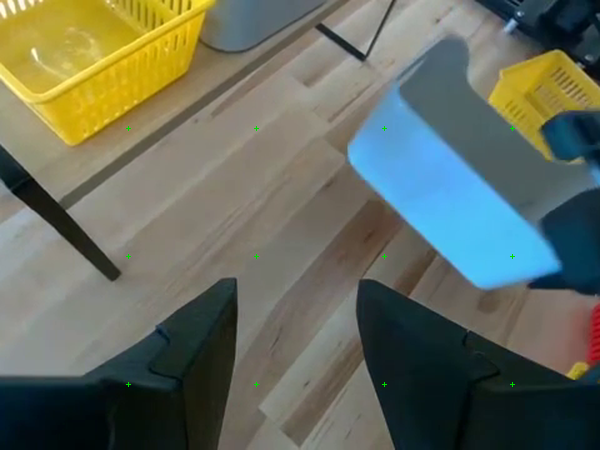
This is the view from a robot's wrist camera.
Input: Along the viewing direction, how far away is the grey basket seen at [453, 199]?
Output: 313 millimetres.
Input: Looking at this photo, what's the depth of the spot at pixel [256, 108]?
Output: 448 millimetres.
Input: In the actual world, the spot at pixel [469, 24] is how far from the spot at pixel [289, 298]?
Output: 493 millimetres.
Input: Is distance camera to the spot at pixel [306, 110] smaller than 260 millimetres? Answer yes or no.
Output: No.
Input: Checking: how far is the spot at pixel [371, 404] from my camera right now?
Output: 343 millimetres.
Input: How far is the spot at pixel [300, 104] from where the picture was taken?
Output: 465 millimetres.
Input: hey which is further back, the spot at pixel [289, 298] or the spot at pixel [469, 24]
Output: The spot at pixel [469, 24].
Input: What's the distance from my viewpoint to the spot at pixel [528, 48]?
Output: 606 millimetres.
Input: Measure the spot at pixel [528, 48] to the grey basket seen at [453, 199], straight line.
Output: 431 millimetres.
